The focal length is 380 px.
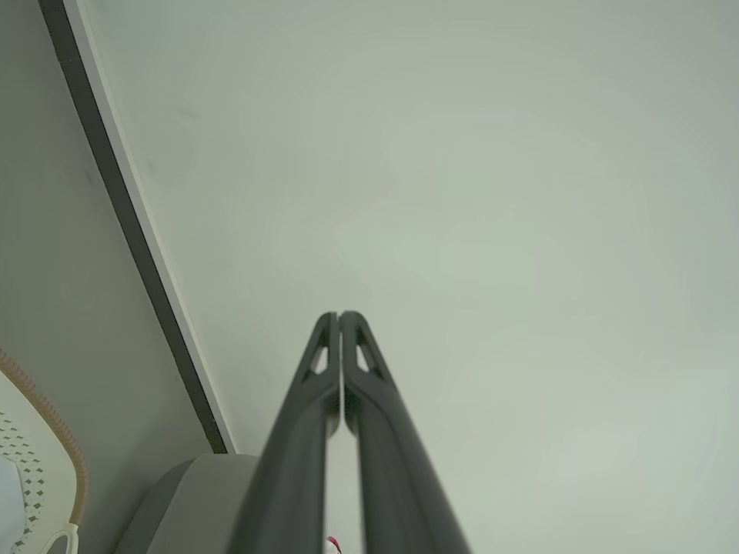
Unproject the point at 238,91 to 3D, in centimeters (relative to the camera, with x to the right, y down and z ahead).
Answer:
(-21.1, -29.9, 59.6)

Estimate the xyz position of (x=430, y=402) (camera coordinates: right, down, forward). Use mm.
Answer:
(142, 295, 882)

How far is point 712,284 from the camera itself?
740mm

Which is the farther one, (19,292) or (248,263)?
(248,263)

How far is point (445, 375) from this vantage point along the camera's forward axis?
2.772ft

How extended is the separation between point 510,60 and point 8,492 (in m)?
0.864

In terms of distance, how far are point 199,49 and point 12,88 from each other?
0.272m

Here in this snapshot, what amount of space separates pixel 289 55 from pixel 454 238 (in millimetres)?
408

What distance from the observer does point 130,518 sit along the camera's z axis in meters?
0.635

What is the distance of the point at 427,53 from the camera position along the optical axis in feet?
1.900

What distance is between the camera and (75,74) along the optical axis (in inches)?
22.39

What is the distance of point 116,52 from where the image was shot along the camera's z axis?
1.852ft

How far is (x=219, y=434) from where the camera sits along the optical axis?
3.067 ft

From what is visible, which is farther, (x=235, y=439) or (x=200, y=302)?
(x=235, y=439)

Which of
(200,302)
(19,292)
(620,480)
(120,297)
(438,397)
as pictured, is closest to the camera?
(19,292)

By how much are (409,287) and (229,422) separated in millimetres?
591

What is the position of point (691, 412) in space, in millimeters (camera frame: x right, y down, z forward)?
(725, 305, 877)

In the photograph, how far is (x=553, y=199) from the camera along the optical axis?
0.677 m

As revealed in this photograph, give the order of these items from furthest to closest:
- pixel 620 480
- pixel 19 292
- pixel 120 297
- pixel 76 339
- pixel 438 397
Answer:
pixel 620 480 → pixel 438 397 → pixel 120 297 → pixel 76 339 → pixel 19 292

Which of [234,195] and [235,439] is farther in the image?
[235,439]

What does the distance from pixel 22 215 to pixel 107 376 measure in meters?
0.302

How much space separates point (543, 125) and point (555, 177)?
0.089 metres

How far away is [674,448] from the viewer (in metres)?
0.930
